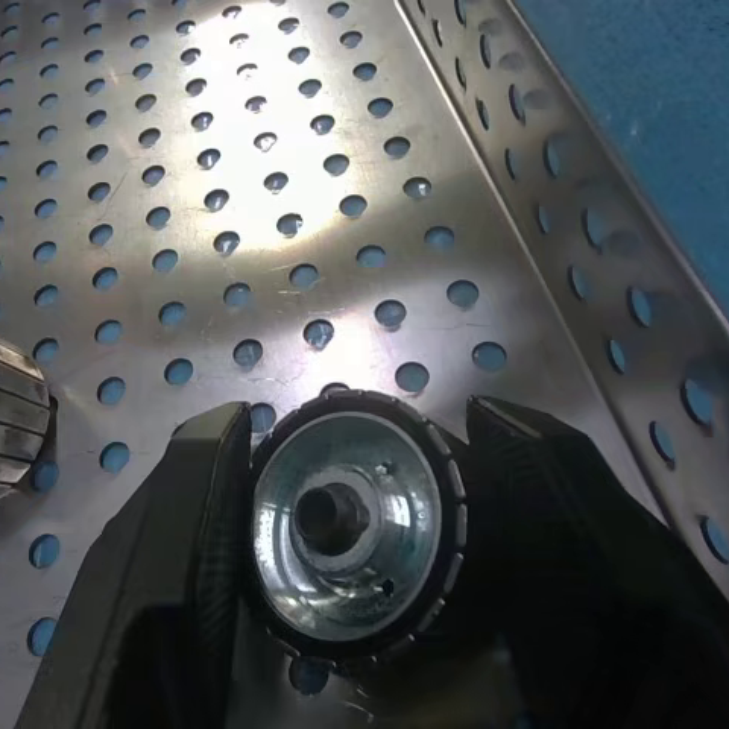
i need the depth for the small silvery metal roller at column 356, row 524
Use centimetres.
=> Roughly 9 cm
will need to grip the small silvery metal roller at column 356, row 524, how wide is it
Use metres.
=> Roughly 0.03 m
